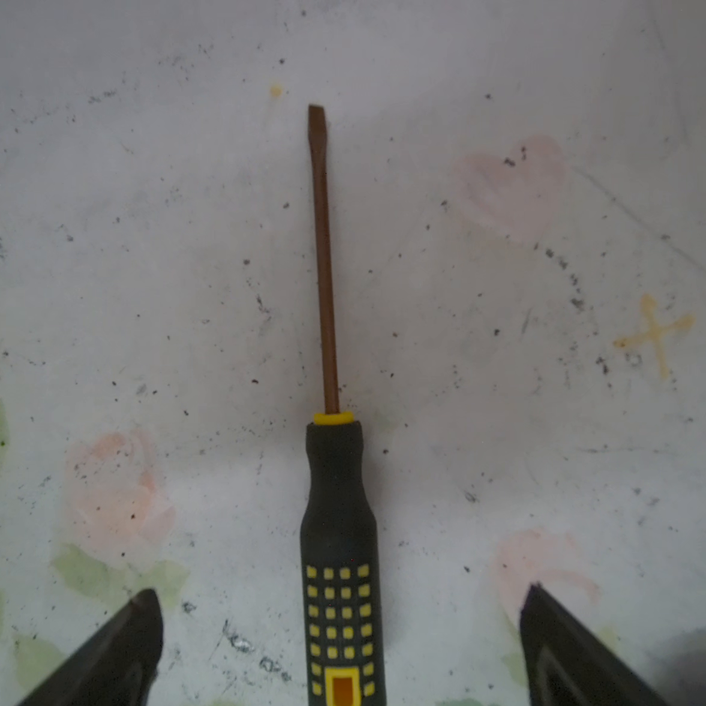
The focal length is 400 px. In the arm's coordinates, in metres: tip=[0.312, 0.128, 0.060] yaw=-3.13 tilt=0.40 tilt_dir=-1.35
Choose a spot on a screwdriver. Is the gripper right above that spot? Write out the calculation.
Screwdriver: at (337, 531)
Spot straight below the gripper: (352, 544)
Error right in the picture ≈ -0.005 m
Error up in the picture ≈ 0.003 m
Picture right, in the arm's axes = (cos(yaw), sin(yaw)) = (cos(-3.13), sin(-3.13)) = (-1.000, -0.012)
Picture up, in the arm's axes = (-sin(yaw), cos(yaw)) = (0.012, -1.000)
Move = error right · picture right + error up · picture up = -0.005 · (-1.000, -0.012) + 0.003 · (0.012, -1.000) = (0.005, -0.003) m
Goal = tip + move = (0.312, 0.128) + (0.005, -0.003) = (0.317, 0.125) m
Distance to move = √(0.005² + (-0.003)²) = 0.006 m
Lined up (within 0.02 m)? 0.006 < 0.02, so yes
